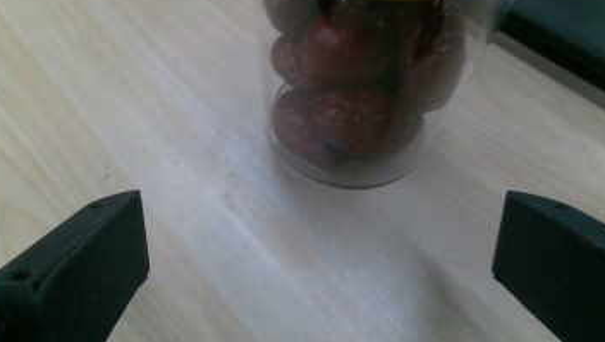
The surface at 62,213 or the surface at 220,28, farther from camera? surface at 220,28
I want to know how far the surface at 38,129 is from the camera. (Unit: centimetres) 14
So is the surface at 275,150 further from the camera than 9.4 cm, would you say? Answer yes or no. Yes
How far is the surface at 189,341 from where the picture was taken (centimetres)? 11
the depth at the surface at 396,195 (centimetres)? 13
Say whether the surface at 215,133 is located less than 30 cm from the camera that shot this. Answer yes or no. Yes
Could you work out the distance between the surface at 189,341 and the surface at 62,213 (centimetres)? 6
